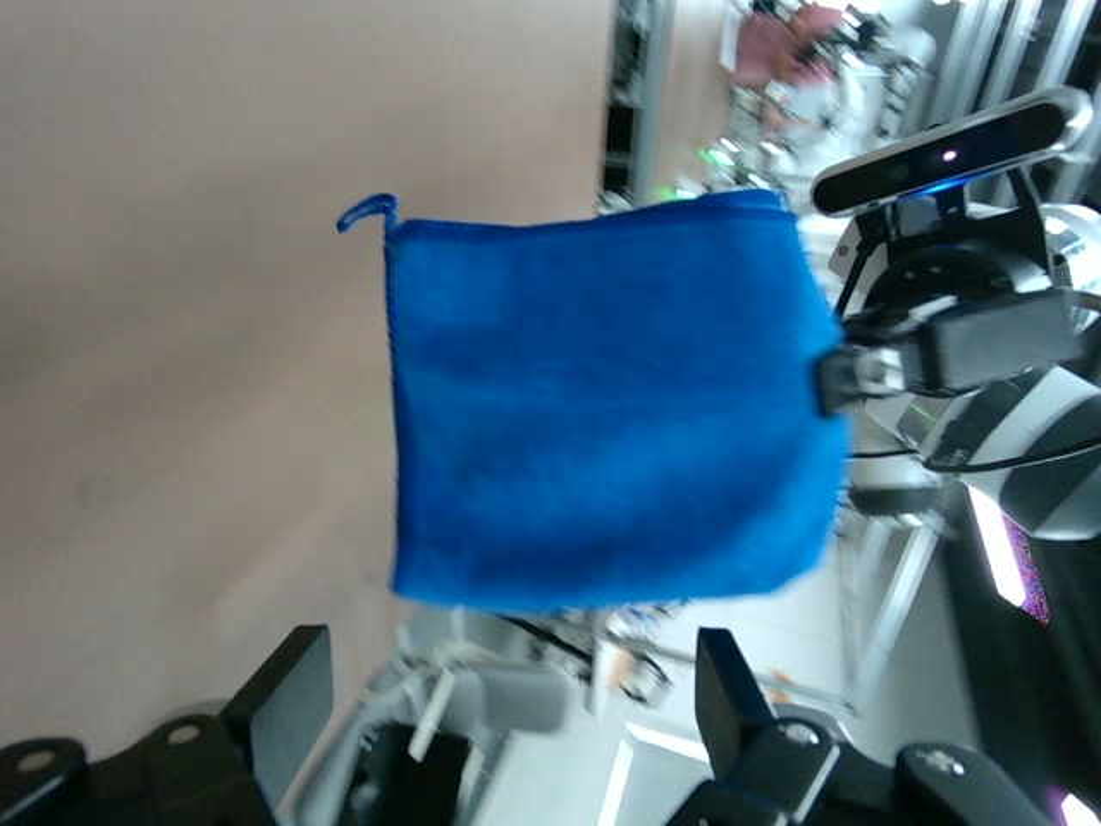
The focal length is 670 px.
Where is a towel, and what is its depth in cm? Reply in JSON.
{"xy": [613, 434], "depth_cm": 23.6}
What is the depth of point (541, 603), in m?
0.241
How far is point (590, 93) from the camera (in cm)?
138.1
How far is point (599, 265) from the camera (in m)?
0.245
